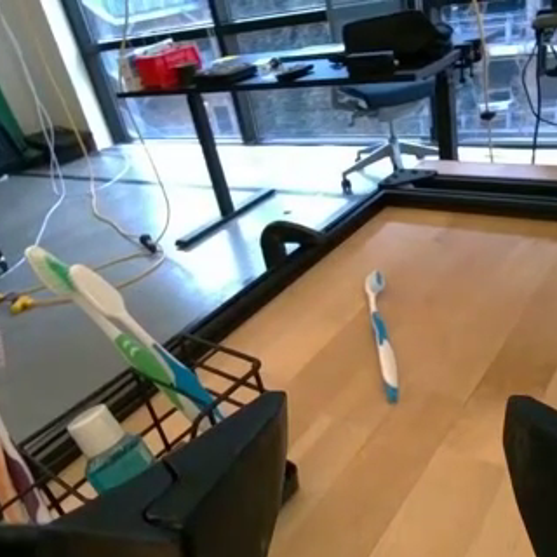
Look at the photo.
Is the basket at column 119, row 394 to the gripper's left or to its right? Easy: left.
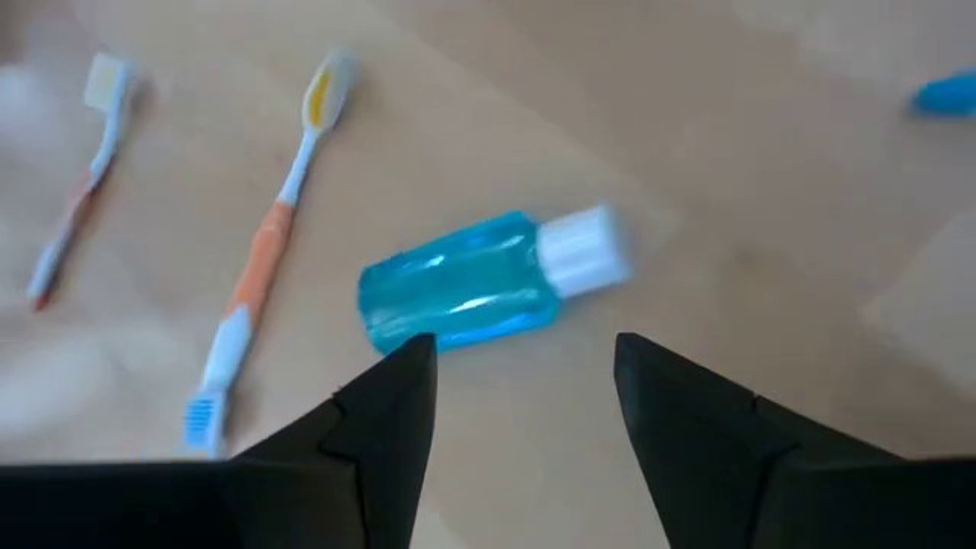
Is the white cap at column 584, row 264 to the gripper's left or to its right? Easy: right.
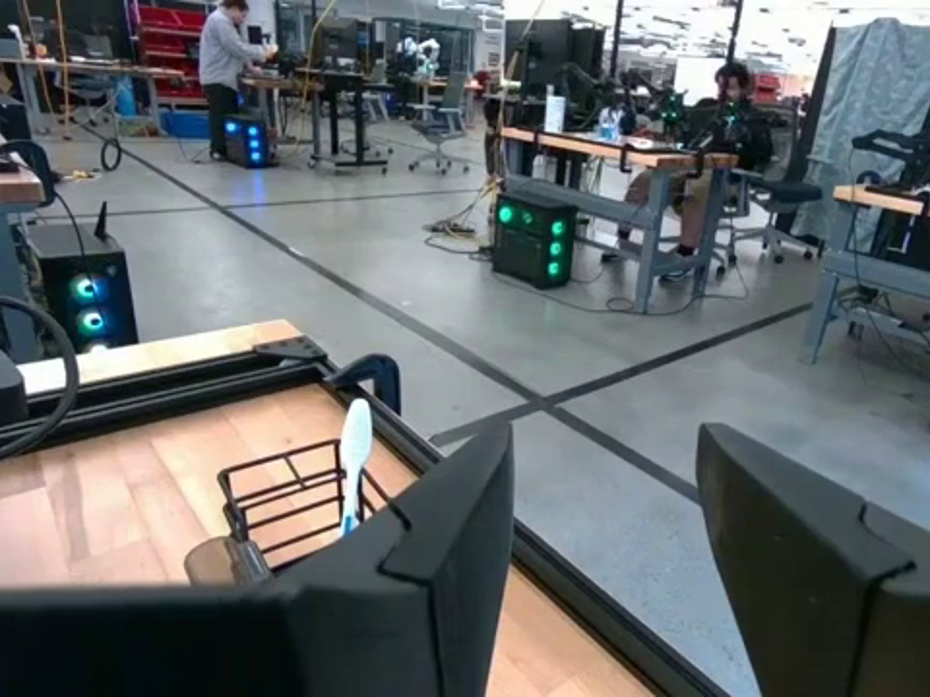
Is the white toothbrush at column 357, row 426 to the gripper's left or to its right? Easy: left.
